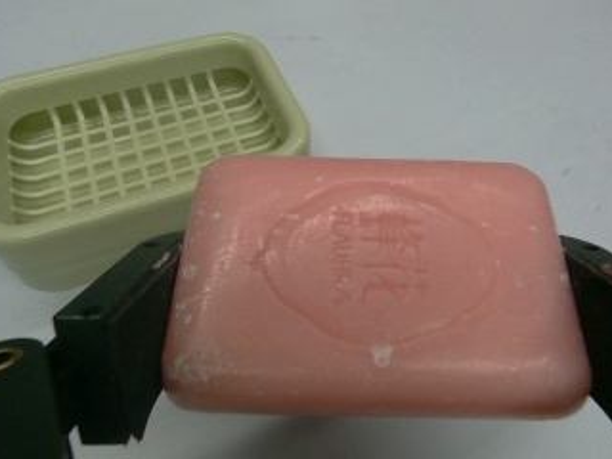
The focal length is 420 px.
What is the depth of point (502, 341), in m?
0.07
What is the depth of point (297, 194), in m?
0.08
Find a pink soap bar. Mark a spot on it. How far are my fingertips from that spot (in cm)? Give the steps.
Where the fingertips would meet: at (356, 257), depth ~ 11.4 cm
Pink soap bar: at (373, 293), depth ~ 7.4 cm
Forward = object depth - fingertip depth = 7.4 - 11.4 = -4.0 cm
Right of the fingertips ~ 0.0 cm
Down from the fingertips ~ 0.4 cm
Straight-line distance = sqrt(forward**2 + right**2 + down**2) = sqrt((-4.0)**2 + 0.0**2 + 0.4**2) = 4.0 cm
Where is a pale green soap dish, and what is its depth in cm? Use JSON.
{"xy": [94, 134], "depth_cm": 17.6}
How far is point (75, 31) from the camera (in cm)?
23.7
